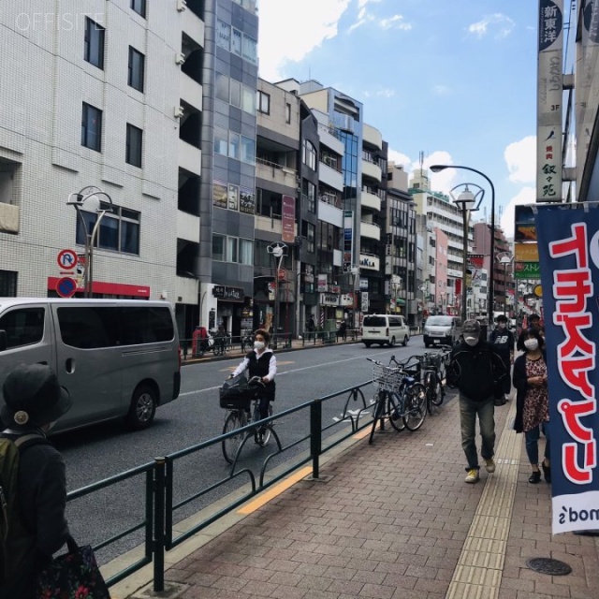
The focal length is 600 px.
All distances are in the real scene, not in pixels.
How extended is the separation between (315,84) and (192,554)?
66.7 metres

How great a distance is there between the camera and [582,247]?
11.6ft

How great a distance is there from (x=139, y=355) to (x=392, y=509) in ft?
18.2

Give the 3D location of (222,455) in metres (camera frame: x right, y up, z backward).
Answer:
(-0.69, -1.38, -5.36)

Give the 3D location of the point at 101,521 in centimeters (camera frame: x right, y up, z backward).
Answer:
(-131, -147, -398)

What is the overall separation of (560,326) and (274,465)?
14.5 ft

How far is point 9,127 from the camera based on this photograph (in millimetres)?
20625

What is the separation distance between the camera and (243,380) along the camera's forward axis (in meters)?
8.05

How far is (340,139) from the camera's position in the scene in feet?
194

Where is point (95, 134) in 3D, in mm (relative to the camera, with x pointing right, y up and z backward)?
(-8455, 6861, -25047)

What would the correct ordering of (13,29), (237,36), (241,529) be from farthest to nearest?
1. (237,36)
2. (13,29)
3. (241,529)

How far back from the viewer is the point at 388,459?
7992mm

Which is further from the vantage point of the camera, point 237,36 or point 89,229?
point 237,36

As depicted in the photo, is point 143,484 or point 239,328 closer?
point 143,484

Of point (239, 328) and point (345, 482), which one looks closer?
point (345, 482)

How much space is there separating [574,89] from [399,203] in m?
64.0

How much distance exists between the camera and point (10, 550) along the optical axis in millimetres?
2293

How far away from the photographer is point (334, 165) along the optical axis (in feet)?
188

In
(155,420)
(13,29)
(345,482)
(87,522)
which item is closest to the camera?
(87,522)

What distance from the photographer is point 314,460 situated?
7098mm

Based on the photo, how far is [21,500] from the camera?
2309 mm

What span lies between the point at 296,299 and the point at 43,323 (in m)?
38.5

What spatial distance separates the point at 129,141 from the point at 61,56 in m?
5.05
